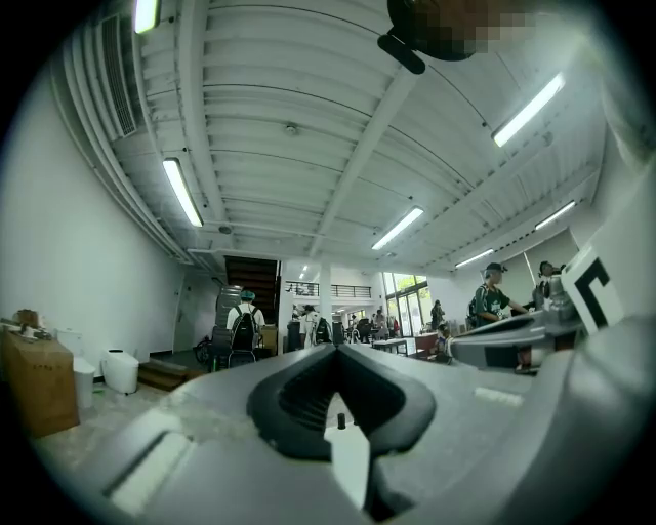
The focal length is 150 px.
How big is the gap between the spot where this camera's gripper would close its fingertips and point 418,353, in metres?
4.715

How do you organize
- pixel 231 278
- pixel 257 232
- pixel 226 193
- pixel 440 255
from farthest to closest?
pixel 440 255
pixel 231 278
pixel 257 232
pixel 226 193

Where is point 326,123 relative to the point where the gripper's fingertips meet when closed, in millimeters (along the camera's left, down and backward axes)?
(72, -1409, -1043)

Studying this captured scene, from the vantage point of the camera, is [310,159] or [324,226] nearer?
[310,159]

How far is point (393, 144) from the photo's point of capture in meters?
1.333

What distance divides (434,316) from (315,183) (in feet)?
17.957

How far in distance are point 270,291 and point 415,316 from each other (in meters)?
4.822

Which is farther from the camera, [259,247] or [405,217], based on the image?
[259,247]

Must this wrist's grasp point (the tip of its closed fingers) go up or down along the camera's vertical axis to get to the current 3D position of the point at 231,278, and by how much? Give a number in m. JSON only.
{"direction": "down", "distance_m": 0.225}

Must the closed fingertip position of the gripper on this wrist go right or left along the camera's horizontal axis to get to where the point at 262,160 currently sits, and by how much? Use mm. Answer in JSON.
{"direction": "left", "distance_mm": 798}

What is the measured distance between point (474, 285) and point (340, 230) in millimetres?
4796

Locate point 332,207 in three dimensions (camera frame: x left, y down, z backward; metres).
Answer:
(0.008, -0.812, -2.036)

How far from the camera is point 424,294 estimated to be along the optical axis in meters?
5.066

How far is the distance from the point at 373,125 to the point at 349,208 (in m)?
1.256

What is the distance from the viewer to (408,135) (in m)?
1.226

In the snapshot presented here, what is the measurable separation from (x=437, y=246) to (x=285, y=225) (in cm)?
352.8

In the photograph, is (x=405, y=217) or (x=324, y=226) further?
(x=324, y=226)

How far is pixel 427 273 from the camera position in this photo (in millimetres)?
4392

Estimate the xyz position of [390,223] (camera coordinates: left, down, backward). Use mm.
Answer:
(-1013, -786, -2618)

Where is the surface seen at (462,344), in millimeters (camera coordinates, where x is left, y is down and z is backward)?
(-147, 88, -135)

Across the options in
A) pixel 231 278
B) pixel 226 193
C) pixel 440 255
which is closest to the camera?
pixel 226 193

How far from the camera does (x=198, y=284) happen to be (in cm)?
374.9

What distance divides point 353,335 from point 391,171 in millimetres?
3118

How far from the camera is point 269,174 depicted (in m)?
1.642

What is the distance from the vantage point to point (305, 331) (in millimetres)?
2180

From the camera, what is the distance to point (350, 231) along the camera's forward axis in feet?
9.301

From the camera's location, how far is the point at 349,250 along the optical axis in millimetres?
3561
